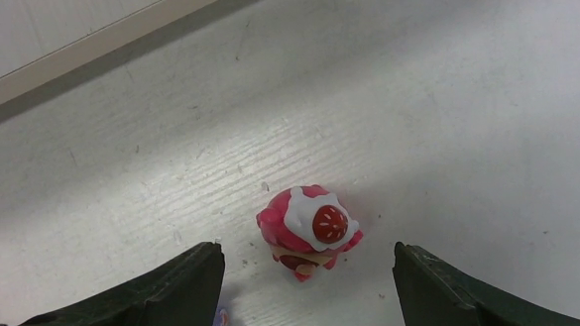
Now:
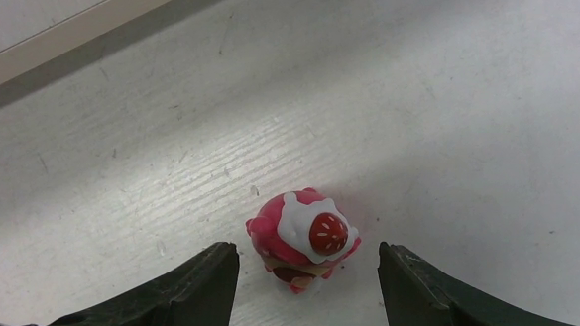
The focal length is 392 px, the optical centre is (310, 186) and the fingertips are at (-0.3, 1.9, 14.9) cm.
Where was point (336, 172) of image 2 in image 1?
[342, 171]
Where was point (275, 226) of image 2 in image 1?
[282, 217]
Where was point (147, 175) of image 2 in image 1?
[166, 170]
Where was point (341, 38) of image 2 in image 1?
[349, 46]
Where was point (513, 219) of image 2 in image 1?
[508, 219]
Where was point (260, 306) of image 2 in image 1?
[267, 294]
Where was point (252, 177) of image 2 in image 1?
[263, 174]
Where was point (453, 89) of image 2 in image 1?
[453, 95]
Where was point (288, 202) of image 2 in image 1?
[295, 195]
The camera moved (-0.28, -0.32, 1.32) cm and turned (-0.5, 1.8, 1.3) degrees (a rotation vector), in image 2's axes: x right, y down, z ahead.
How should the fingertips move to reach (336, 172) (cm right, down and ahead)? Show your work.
In image 1: (342, 171)
Lens distortion: small
With the camera's turn undone = (342, 171) rotated by (0.5, -1.8, -1.3) degrees = (329, 167)
Parallax in x = 329 - 336 = -7 px, too small to triangulate
Depth by eye ≈ 18.4 cm
Right of the camera = (x - centre x) * depth / focal length = (336 - 310) * 18.4 / 392 = 1.2 cm
Down from the camera = (y - centre y) * depth / focal length = (172 - 186) * 18.4 / 392 = -0.7 cm
From the fingertips = (right, down, depth) - fingertips = (1.2, -0.7, 18.4) - (-0.3, 1.9, 14.9) = (1.5, -2.6, 3.5) cm
Between the fingers? no
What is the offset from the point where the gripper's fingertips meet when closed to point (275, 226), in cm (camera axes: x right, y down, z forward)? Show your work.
In image 1: (282, 217)
Lens distortion: small
With the camera's turn undone = (282, 217) rotated by (0.5, -1.8, -1.3) degrees = (270, 214)
Parallax in y = 214 - 226 = -12 px
Pixels from centre = 214 - 186 = 28 px
Depth = (focal length * move down - pixels from centre * move ahead) / parallax = (392 * (-0.32) - 28 * 1.32) / (-12) = (-125.44 - 36.96) / (-12) = -162.4 / (-12) = 13.5 cm
Right of the camera = (x - centre x) * depth / focal length = (275 - 310) * 13.5 / 392 = -1.2 cm
Down from the camera = (y - centre y) * depth / focal length = (226 - 186) * 13.5 / 392 = 1.4 cm
From the fingertips = (right, down, depth) - fingertips = (-1.2, 1.4, 13.5) - (-0.3, 1.9, 14.9) = (-0.9, -0.5, -1.4) cm
Between the fingers? maybe
